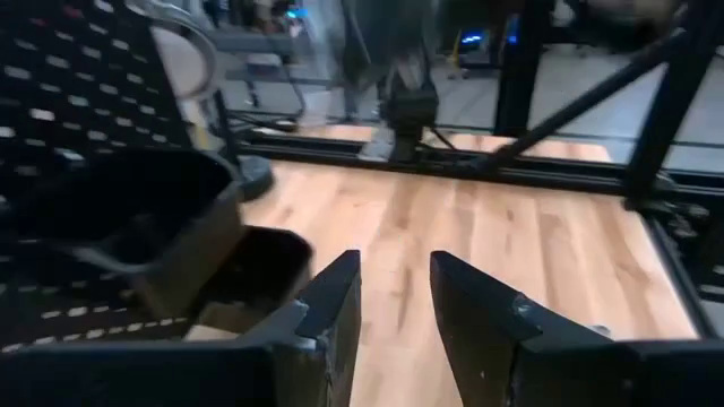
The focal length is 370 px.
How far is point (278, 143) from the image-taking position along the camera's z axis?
0.773m

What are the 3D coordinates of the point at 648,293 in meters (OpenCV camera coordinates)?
(0.326, 0.098, 0.415)

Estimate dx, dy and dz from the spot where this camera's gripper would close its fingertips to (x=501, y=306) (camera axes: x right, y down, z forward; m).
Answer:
(0.016, 0.000, -0.039)

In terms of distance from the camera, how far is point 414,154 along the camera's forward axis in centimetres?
66.6

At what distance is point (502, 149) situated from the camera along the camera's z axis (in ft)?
1.959

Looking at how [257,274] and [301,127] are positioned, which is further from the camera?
[301,127]

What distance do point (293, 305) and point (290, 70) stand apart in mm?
2605

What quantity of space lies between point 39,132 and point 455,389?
0.376m

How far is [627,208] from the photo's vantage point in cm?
54.2

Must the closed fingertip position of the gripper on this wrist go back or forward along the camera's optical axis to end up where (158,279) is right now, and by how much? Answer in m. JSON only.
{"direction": "forward", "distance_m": 0.070}

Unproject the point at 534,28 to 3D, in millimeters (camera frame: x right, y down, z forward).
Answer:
(468, -493, 1000)

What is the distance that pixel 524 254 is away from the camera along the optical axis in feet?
1.565

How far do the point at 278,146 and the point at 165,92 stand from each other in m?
0.437

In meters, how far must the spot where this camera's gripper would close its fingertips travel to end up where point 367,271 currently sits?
0.366

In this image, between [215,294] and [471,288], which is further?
[215,294]

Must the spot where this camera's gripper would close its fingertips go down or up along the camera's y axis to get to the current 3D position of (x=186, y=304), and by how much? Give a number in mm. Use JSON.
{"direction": "down", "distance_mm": 35}

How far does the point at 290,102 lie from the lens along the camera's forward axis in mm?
3208

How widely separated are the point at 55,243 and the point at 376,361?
287mm

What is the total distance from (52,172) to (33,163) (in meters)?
0.012

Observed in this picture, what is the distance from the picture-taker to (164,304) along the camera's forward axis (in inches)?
7.45

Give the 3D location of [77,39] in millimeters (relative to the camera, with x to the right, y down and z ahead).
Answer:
(-192, -113, 243)

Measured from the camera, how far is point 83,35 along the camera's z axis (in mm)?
246

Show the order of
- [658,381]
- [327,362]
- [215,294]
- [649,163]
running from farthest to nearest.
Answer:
[649,163]
[215,294]
[327,362]
[658,381]

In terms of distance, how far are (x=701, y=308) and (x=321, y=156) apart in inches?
23.07

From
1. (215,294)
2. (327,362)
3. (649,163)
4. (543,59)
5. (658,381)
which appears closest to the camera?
(658,381)

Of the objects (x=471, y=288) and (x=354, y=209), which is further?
(x=354, y=209)

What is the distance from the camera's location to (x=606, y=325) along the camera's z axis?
0.383 meters
